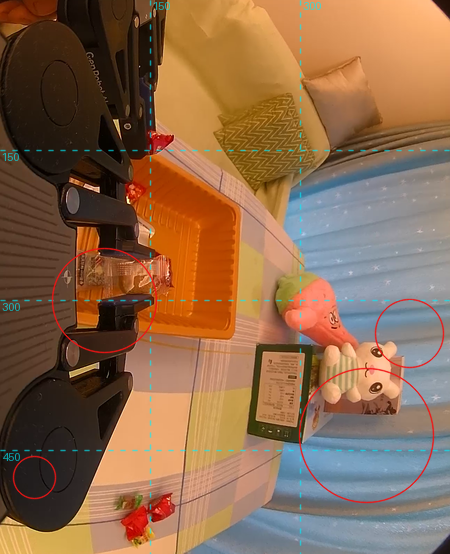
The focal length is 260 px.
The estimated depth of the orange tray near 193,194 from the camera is 14.3 in.
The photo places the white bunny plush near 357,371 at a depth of 17.4 in.
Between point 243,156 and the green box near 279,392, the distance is 41.1 in.
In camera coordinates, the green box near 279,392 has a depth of 18.8 in.
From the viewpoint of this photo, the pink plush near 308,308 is 22.1 in away.
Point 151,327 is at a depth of 10.5 in.
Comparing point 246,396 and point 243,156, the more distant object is point 243,156.
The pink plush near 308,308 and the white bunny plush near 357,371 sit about 7.1 in from each other.
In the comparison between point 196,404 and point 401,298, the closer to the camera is point 196,404.
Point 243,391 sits 19.3 in from the camera.
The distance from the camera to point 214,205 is 15.6 in.
